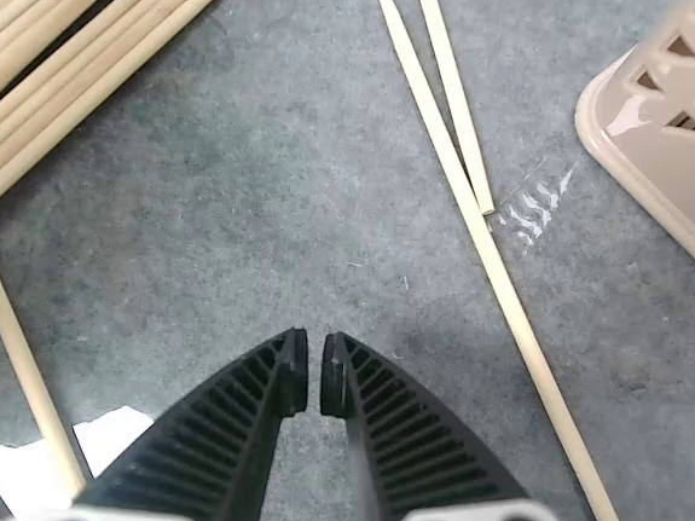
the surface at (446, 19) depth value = 7.7 inches
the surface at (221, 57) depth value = 7.5 inches
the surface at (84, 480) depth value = 6.3 inches
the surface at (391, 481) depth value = 3.3 inches
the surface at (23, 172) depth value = 6.8 inches
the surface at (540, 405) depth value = 6.5 inches
